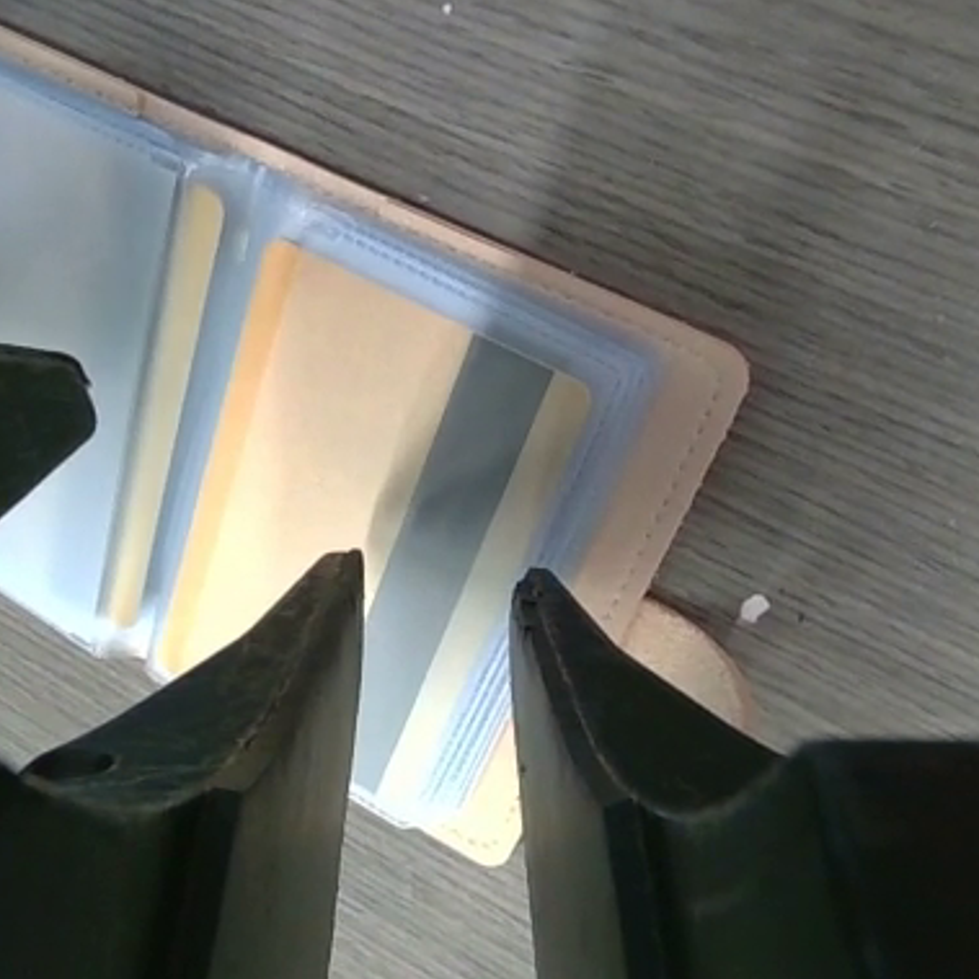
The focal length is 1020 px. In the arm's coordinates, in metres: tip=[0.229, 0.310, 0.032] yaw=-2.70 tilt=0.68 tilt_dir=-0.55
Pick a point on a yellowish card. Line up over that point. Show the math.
Yellowish card: at (357, 427)
Where the gripper would land: (465, 554)
Offset right in the picture ≈ -0.017 m
Offset up in the picture ≈ 0.019 m
Picture right, in the arm's axes = (cos(yaw), sin(yaw)) = (cos(-2.70), sin(-2.70)) = (-0.904, -0.427)
Picture up, in the arm's axes = (-sin(yaw), cos(yaw)) = (0.427, -0.904)
Move = offset right × picture right + offset up × picture up = -0.017 × (-0.904, -0.427) + 0.019 × (0.427, -0.904) = (0.023, -0.010) m
New position = tip + move = (0.229, 0.310) + (0.023, -0.010) = (0.252, 0.300) m
Distance to move = √(0.023² + (-0.010)²) = 0.025 m
Lined up before the move (within 0.02 m)? 0.025 ≥ 0.02, so no
